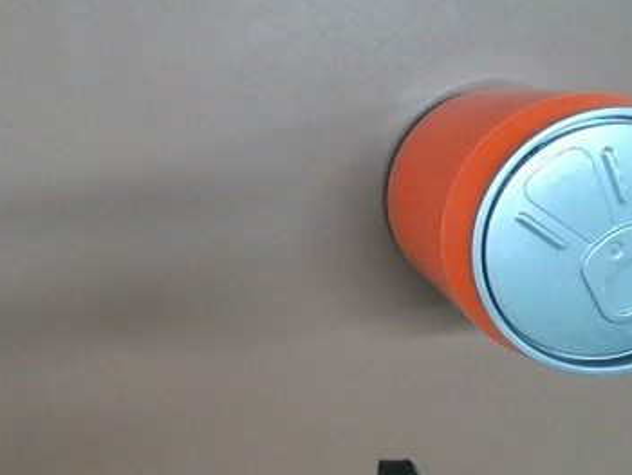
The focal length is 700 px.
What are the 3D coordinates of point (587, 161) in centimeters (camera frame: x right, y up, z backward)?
(15.7, 4.5, -43.1)

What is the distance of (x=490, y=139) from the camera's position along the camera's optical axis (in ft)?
1.498

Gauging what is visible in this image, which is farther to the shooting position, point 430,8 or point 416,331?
point 416,331

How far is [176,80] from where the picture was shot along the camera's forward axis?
587 mm

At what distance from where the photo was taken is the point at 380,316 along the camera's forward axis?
65.6 centimetres

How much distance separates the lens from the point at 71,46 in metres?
0.571

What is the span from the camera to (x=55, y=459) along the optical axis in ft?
2.165

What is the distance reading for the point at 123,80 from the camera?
582 millimetres

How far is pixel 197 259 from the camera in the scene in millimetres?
626

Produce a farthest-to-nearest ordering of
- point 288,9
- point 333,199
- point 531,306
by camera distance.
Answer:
point 333,199 > point 288,9 > point 531,306

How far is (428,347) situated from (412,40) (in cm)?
27.7

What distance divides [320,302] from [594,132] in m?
0.295

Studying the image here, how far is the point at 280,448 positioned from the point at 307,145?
292 millimetres

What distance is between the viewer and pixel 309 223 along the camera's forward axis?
2.062ft

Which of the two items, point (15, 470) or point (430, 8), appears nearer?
point (430, 8)

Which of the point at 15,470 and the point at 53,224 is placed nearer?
the point at 53,224

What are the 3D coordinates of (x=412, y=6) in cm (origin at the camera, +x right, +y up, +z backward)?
(7.9, 19.3, -59.3)

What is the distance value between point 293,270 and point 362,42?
20.7 centimetres

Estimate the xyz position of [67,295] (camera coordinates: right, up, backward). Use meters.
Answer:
(-0.229, -0.054, -0.622)

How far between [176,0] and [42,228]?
0.233 m

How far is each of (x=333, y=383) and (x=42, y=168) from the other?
332 millimetres

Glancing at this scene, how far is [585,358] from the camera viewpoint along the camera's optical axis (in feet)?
1.515

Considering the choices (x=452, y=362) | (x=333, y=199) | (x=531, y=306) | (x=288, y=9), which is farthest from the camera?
(x=452, y=362)
